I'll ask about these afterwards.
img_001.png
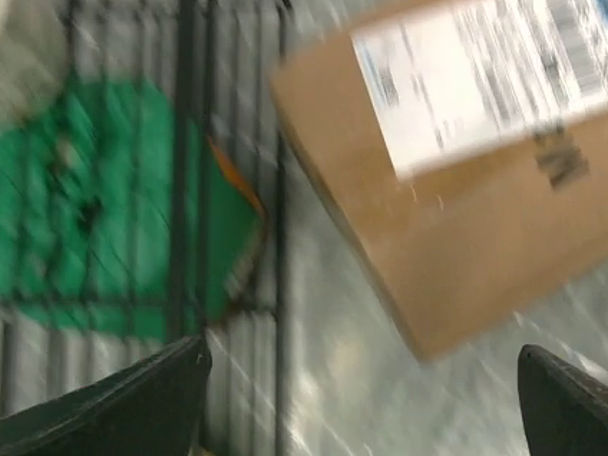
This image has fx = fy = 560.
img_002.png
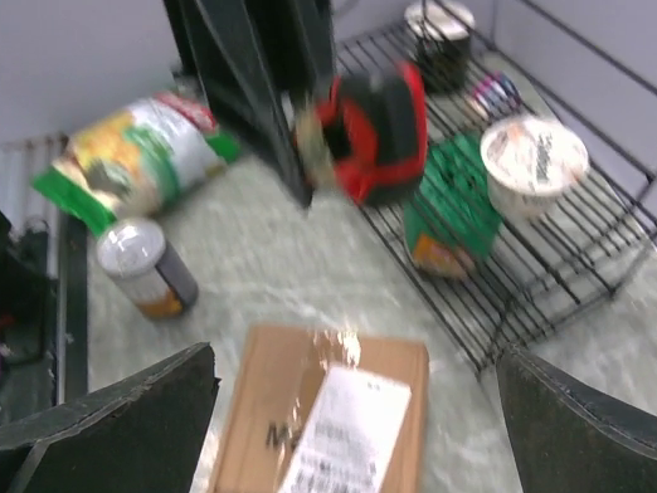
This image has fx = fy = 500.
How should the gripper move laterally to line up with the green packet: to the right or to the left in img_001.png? Left.
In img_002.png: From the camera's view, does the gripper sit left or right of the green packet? Left.
